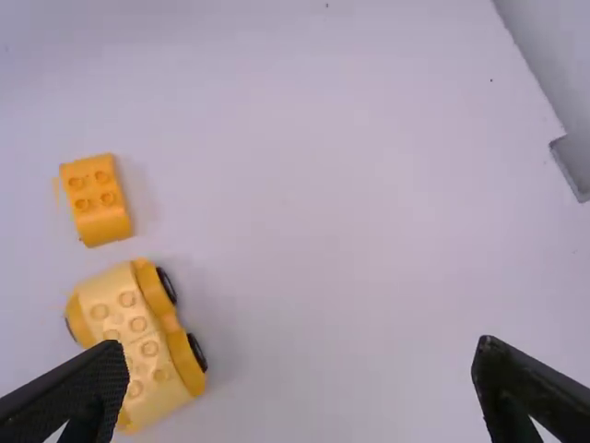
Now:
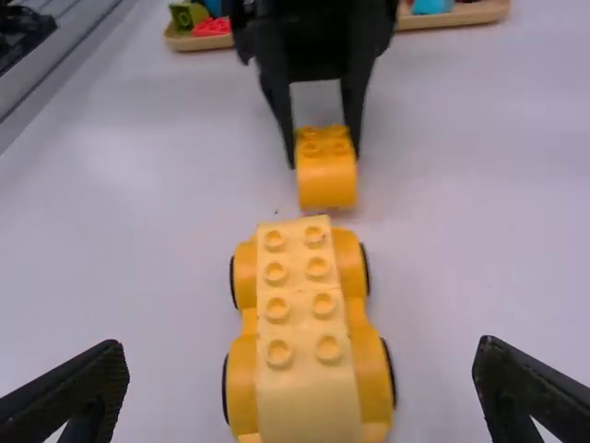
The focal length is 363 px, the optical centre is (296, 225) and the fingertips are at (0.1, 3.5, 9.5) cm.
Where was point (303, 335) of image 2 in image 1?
[143, 373]
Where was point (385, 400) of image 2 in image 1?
[200, 378]
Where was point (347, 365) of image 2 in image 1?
[174, 378]
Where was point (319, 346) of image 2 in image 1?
[155, 376]
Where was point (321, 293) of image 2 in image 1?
[146, 343]
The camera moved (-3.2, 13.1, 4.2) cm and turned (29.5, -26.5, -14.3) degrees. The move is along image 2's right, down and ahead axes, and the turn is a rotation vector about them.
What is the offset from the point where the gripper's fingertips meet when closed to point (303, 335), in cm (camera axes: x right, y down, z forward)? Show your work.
Match in image 1: (143, 373)
Lens distortion: small
Without the rotation = (143, 373) rotated by (-29.5, 26.5, 14.3) degrees = (231, 595)
Parallax in y = 595 - 335 = 260 px
Pixels from centre = 595 - 225 = 370 px
Depth = (focal length * move down - pixels from centre * move ahead) / parallax = (363 * 13.1 - 370 * 4.2) / 260 = (4755.3 - 1554) / 260 = 3201.3 / 260 = 12.3 cm
Right of the camera = (x - centre x) * depth / focal length = (303 - 296) * 12.3 / 363 = 0.2 cm
Down from the camera = (y - centre y) * depth / focal length = (335 - 225) * 12.3 / 363 = 3.7 cm
From the fingertips = (right, down, depth) - fingertips = (0.2, 3.7, 12.3) - (0.1, 3.5, 9.5) = (0.1, 0.2, 2.8) cm
Between the fingers? no
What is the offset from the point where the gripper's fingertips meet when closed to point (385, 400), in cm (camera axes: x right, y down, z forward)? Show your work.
Match in image 1: (200, 378)
Lens distortion: small
Without the rotation = (200, 378) rotated by (-29.5, 26.5, 14.3) degrees = (289, 651)
Parallax in y = 651 - 400 = 251 px
Pixels from centre = 651 - 225 = 426 px
Depth = (focal length * move down - pixels from centre * move ahead) / parallax = (363 * 13.1 - 426 * 4.2) / 251 = (4755.3 - 1789.2) / 251 = 2966.1 / 251 = 11.8 cm
Right of the camera = (x - centre x) * depth / focal length = (385 - 296) * 11.8 / 363 = 2.9 cm
Down from the camera = (y - centre y) * depth / focal length = (400 - 225) * 11.8 / 363 = 5.7 cm
From the fingertips = (right, down, depth) - fingertips = (2.9, 5.7, 11.8) - (0.1, 3.5, 9.5) = (2.8, 2.2, 2.3) cm
Between the fingers? no
